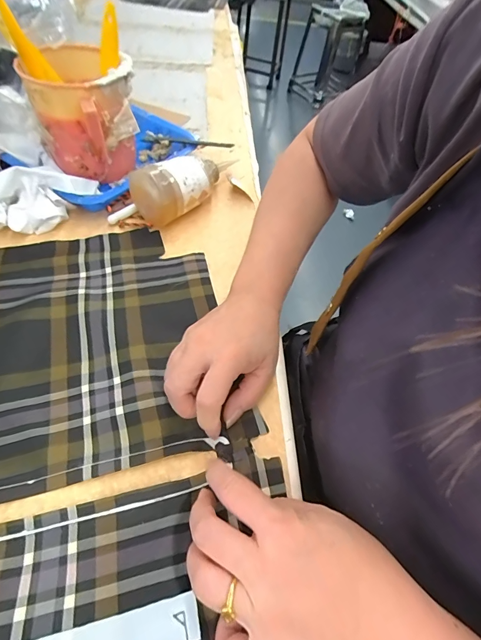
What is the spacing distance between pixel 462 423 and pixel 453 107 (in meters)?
0.18

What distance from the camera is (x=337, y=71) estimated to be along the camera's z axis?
7.602 feet

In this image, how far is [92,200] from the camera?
0.41 metres

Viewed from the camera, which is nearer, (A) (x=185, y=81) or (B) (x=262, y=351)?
(B) (x=262, y=351)

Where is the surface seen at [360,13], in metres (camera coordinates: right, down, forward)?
(0.694, -1.772, 1.984)

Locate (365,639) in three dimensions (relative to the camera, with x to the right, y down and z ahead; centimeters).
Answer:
(6.1, 15.7, 16.8)

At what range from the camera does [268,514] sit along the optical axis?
0.659 feet

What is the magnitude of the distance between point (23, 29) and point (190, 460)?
1.545 ft

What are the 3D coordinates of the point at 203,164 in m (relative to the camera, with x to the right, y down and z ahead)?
(-0.047, -0.194, 0.429)

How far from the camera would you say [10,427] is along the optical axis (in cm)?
27.4

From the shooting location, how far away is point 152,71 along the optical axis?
2.251 ft

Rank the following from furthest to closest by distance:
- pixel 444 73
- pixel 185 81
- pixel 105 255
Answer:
pixel 185 81 > pixel 105 255 > pixel 444 73

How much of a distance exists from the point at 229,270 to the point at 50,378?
0.680ft

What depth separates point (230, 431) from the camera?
27.9cm

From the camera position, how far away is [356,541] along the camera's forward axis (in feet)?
0.64

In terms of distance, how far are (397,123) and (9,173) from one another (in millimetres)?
397

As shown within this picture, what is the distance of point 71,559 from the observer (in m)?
0.23

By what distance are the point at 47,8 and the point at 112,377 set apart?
400mm

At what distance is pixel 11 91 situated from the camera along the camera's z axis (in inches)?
17.82

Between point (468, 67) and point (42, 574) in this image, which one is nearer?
point (468, 67)

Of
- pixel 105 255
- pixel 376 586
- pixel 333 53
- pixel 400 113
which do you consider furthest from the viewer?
pixel 333 53

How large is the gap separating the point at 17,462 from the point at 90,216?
0.981 feet

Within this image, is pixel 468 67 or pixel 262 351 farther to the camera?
pixel 262 351
